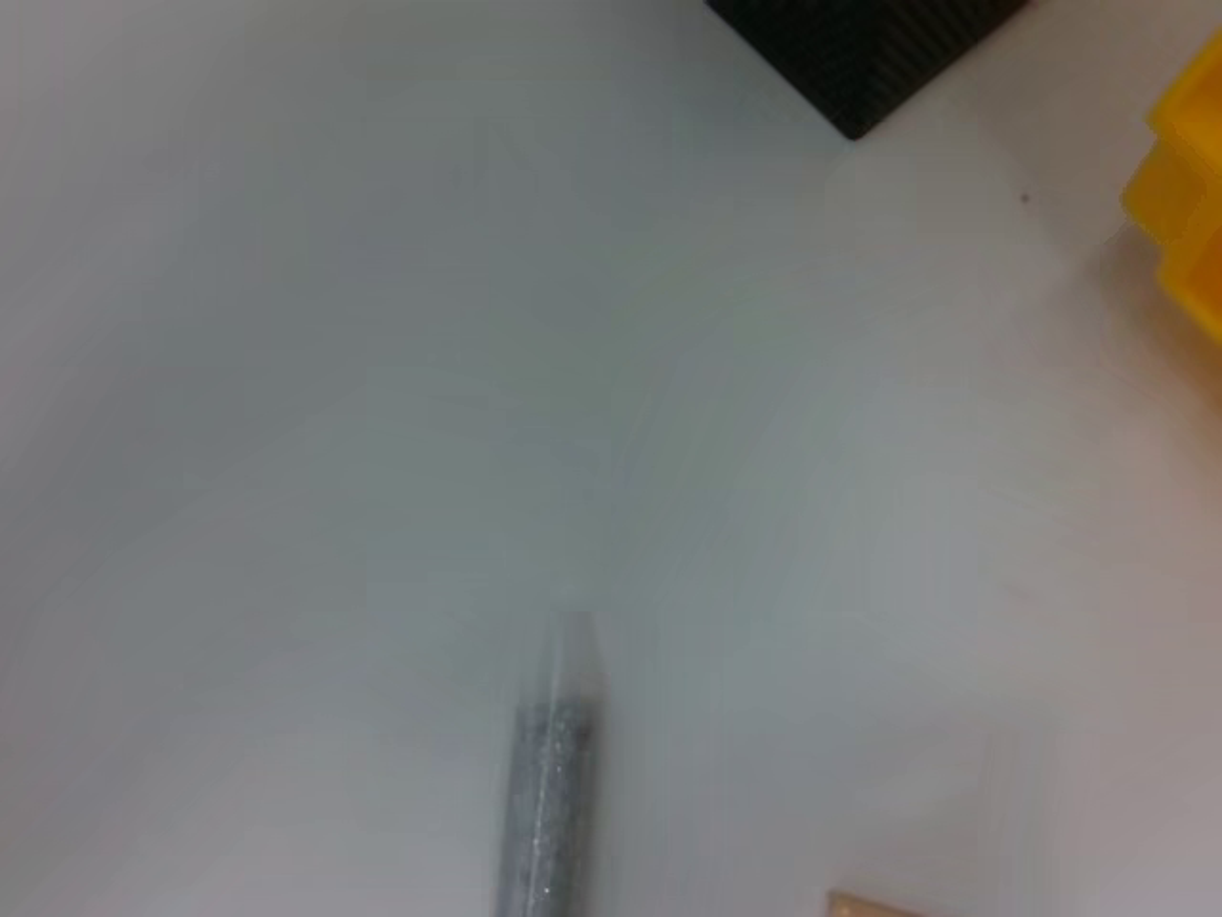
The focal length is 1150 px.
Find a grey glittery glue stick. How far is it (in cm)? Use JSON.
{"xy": [545, 784], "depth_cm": 20.5}
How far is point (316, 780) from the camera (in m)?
0.212
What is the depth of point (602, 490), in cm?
22.2
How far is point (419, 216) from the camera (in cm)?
24.0
